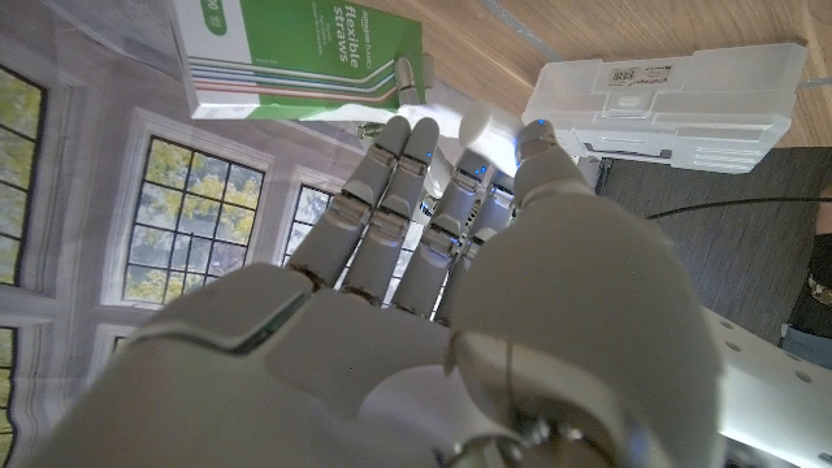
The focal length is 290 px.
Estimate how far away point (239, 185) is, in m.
0.518
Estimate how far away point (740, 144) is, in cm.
33.9
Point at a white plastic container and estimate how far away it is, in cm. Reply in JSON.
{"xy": [692, 112], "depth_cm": 35.4}
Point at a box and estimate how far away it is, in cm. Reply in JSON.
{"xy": [287, 59], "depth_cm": 20.4}
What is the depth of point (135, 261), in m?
0.484
